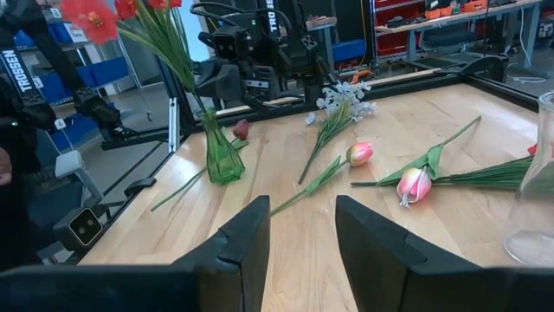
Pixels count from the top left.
Operator: If the image were flipped left-to-right, on which side of the pink tulip bud at (360, 152) would the green vase at (223, 163) be, left or right?
A) right
B) left
Robot: A
Operator: If the gripper were directly over the pink tulip bud at (360, 152) but should be over the green vase at (223, 163), which way should it shift to correct the error, right or left?
A) left
B) right
Robot: A
